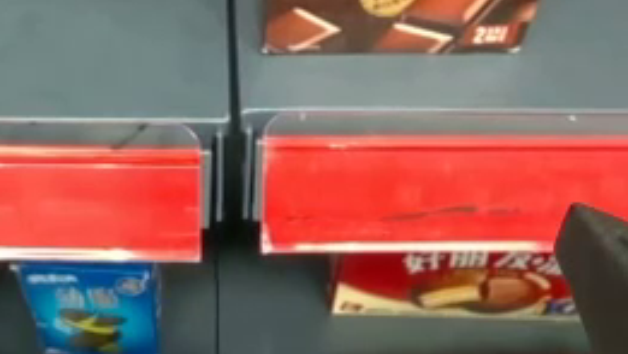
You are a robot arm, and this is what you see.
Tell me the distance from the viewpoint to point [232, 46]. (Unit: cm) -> 28cm.
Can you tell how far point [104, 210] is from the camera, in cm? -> 26cm.
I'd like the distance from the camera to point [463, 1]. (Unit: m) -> 0.27m.
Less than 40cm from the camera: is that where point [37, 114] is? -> Yes.
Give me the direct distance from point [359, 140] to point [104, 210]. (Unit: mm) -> 86mm.
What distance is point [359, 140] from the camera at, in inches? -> 10in.
